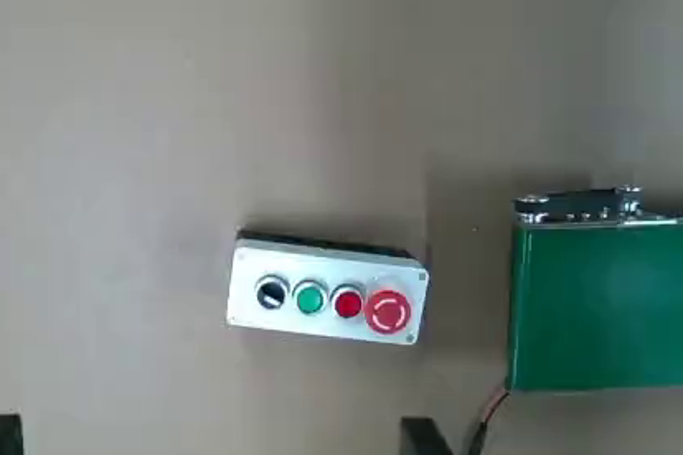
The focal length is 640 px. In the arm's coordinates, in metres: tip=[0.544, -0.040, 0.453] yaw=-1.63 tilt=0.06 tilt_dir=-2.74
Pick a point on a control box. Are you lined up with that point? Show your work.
Control box: at (307, 286)
Where the gripper would land: (236, 186)
Gap right in the picture ≈ 0.061 m
Gap up in the picture ≈ -0.078 m
Picture right, in the arm's axes = (cos(yaw), sin(yaw)) = (cos(-1.63), sin(-1.63)) = (-0.059, -0.998)
Picture up, in the arm's axes = (-sin(yaw), cos(yaw)) = (0.998, -0.059)
Move = gap right × picture right + gap up × picture up = 0.061 × (-0.059, -0.998) + (-0.078) × (0.998, -0.059) = (-0.081, -0.056) m
Target = tip + move = (0.544, -0.040) + (-0.081, -0.056) = (0.463, -0.096) m
Distance to move = √((-0.081)² + (-0.056)²) = 0.098 m
Lined up (within 0.02 m)? 0.098 ≥ 0.02, so no
